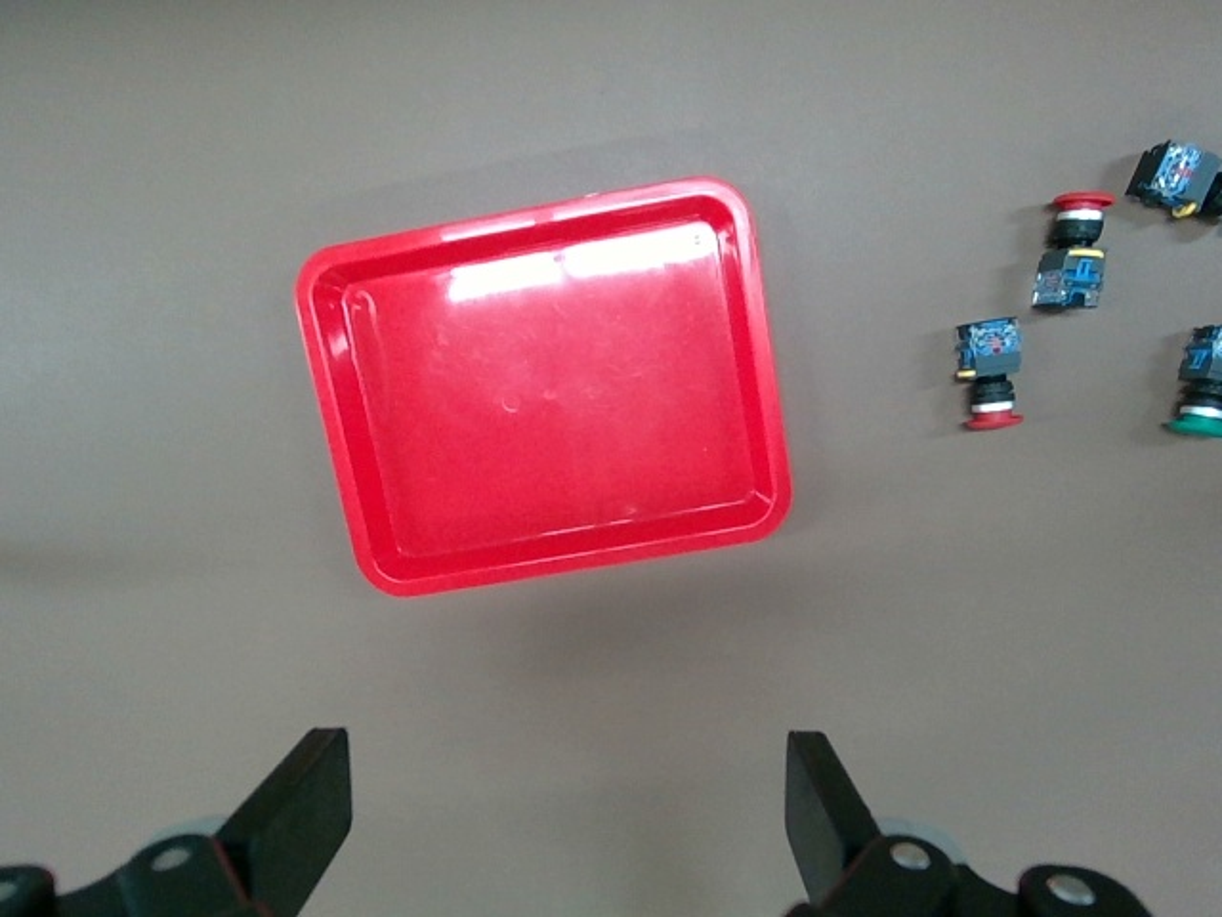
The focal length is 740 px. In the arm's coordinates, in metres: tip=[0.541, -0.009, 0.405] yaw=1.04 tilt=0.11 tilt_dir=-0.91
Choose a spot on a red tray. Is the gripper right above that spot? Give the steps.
Red tray: pixel (545, 381)
Spot straight below the gripper: (625, 445)
Gap right in the picture ≈ -0.059 m
Gap up in the picture ≈ 0.050 m
Picture right, in the arm's axes = (cos(yaw), sin(yaw)) = (cos(1.04), sin(1.04)) = (0.506, 0.862)
Picture up, in the arm's axes = (-sin(yaw), cos(yaw)) = (-0.862, 0.506)
Move = gap right × picture right + gap up × picture up = -0.059 × (0.506, 0.862) + 0.050 × (-0.862, 0.506) = (-0.073, -0.026) m
Goal = tip + move = (0.541, -0.009) + (-0.073, -0.026) = (0.468, -0.035) m
Length of the move = √((-0.073)² + (-0.026)²) = 0.077 m
Lined up (within 0.02 m)? 0.077 ≥ 0.02, so no
